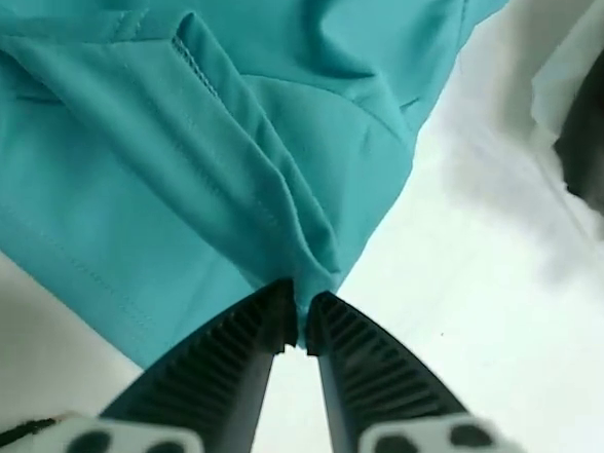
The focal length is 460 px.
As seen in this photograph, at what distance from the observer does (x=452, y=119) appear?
0.643 ft

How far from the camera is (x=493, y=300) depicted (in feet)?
0.696

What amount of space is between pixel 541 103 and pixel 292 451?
0.185 metres

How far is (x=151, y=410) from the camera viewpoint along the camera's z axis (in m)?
0.084

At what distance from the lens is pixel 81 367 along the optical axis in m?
0.191

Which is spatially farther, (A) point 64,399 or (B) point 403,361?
(A) point 64,399

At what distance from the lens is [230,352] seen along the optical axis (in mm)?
103

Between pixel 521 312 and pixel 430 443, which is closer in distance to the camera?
pixel 430 443

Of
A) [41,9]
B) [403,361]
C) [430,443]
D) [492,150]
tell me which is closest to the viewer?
[430,443]

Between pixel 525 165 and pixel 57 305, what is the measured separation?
8.05 inches

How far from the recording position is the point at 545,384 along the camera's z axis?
0.733ft

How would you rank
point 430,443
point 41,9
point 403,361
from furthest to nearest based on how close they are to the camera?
1. point 41,9
2. point 403,361
3. point 430,443

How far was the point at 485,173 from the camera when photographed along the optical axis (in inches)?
7.95

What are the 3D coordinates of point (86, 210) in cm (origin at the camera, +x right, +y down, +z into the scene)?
(-8.0, -0.6, 17.7)

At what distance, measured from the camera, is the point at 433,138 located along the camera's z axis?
19.6 centimetres

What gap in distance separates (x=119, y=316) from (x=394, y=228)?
4.66 inches

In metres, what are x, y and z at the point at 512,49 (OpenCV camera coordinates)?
(0.089, -0.075, 0.195)

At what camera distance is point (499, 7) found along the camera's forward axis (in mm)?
190

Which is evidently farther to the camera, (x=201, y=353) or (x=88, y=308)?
(x=88, y=308)

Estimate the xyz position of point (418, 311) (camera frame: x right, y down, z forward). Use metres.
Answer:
(0.053, 0.039, 0.208)

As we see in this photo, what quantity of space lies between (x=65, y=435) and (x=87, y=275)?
118mm

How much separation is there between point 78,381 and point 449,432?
0.167 meters

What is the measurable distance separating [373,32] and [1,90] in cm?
13.3
